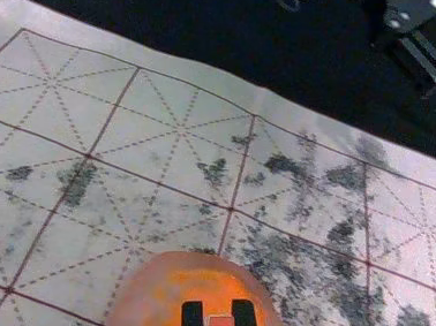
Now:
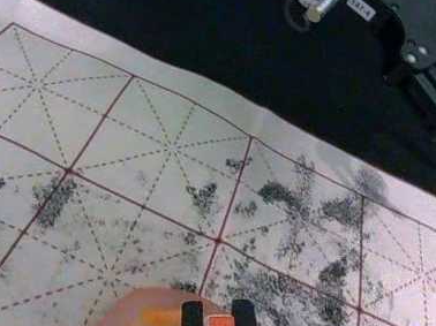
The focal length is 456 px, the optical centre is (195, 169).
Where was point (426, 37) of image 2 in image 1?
[407, 3]
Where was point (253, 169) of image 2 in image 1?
[258, 144]
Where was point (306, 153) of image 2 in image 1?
[307, 127]
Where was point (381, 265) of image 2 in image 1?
[386, 223]
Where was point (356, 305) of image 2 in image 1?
[365, 260]
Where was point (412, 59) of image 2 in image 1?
[395, 24]
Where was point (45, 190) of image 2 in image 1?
[69, 174]
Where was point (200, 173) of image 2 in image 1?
[209, 150]
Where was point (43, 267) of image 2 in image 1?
[74, 241]
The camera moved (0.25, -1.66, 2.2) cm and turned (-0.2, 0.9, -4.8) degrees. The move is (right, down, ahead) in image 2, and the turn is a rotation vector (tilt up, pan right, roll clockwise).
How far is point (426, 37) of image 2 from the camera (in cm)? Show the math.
Match in image 1: (407, 3)
Lens distortion: small
Corrected for the turn = (407, 3) rotated by (0.2, -0.9, 4.8) degrees = (412, 20)
Parallax in y = 20 - 37 = -17 px
Pixels from centre = 20 - 169 = -149 px
Depth = (focal length × move down - pixels from centre × move ahead) / parallax = (456 × (-1.66) - (-149) × 2.2) / (-17) = (-756.96 - (-327.8)) / (-17) = -429.16 / (-17) = 25.2 cm
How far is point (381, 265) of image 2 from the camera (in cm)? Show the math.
Match in image 1: (386, 223)
Lens distortion: small
Corrected for the turn = (386, 223) rotated by (0.2, -0.9, 4.8) degrees = (372, 236)
Parallax in y = 236 - 265 = -29 px
Pixels from centre = 236 - 169 = 67 px
Depth = (focal length × move down - pixels from centre × move ahead) / parallax = (456 × (-1.66) - 67 × 2.2) / (-29) = (-756.96 - 147.4) / (-29) = -904.36 / (-29) = 31.2 cm
